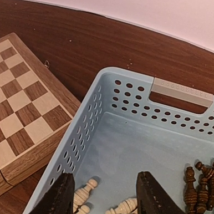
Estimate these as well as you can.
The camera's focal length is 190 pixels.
Input: Sideways adjustment for the light-blue perforated plastic basket seen at (183, 94)? Roughly is fine.
Output: 9 cm to the right
Input: Advance the TCP 8 cm along its approach direction: would it remain short of the light-blue perforated plastic basket seen at (183, 94)?
Output: Yep
